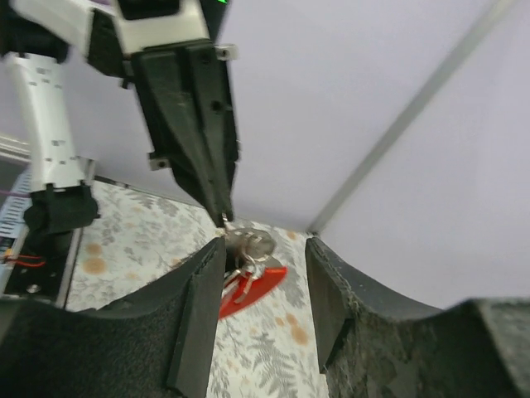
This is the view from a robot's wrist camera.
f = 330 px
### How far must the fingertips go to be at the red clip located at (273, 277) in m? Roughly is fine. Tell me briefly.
The red clip located at (273, 277) lies roughly 0.09 m from the fingertips.

